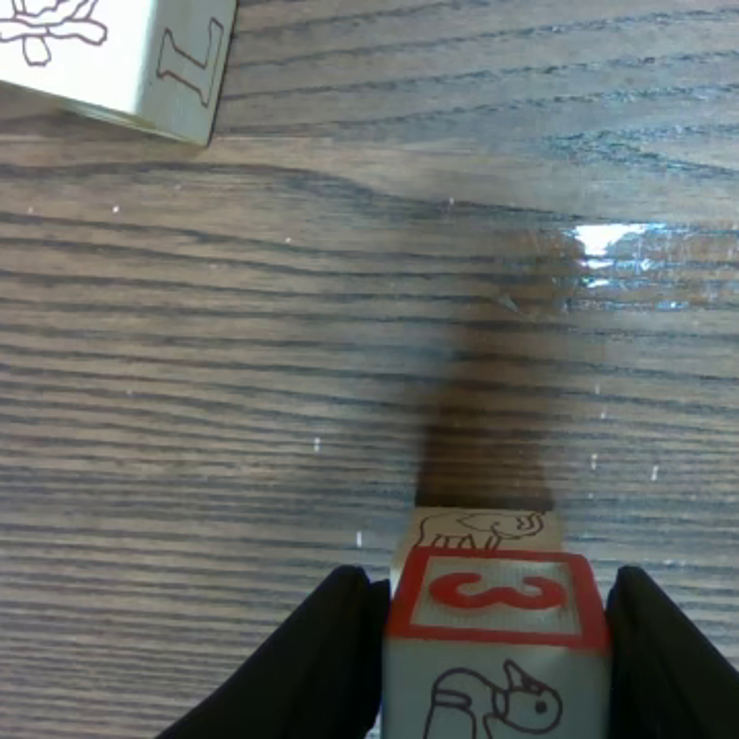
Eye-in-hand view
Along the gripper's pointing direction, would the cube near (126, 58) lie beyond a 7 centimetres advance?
No.
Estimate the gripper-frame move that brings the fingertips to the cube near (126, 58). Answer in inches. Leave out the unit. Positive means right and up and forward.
-2.2, 2.8, 1.9
